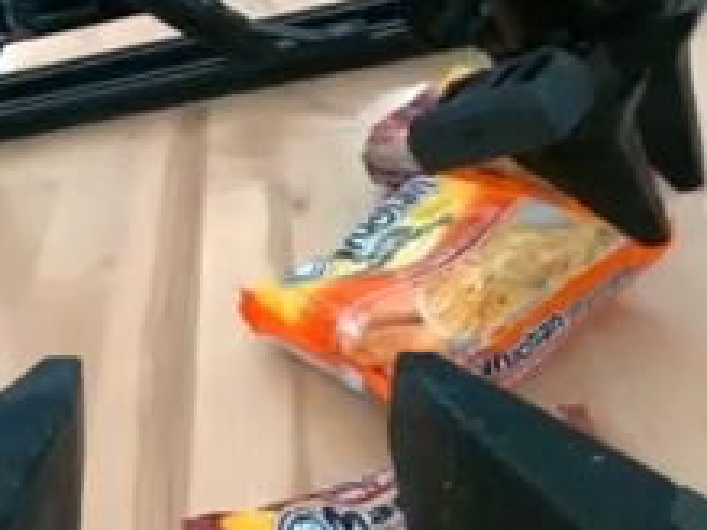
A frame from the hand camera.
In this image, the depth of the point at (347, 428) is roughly 0.419 m.
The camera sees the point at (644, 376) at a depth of 0.424 m.
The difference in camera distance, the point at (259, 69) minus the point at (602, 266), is 0.236 m.
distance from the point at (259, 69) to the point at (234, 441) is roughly 0.321 m
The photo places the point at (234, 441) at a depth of 0.421 m.
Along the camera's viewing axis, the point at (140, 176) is 0.613 m out.
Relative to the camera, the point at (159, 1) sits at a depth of 0.639 m.
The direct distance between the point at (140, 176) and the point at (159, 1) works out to 0.115 m.
